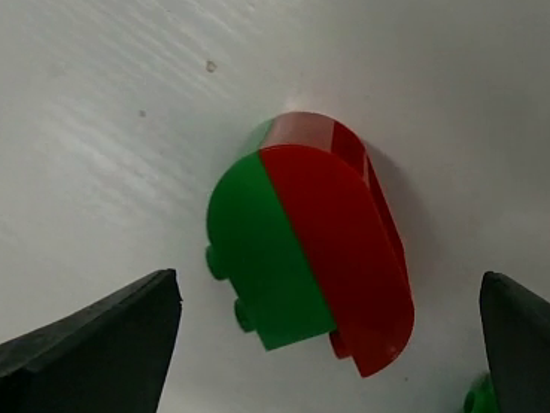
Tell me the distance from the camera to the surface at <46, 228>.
roughly 6.9in
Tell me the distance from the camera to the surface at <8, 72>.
roughly 6.3in
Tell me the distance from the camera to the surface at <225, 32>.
roughly 5.8in
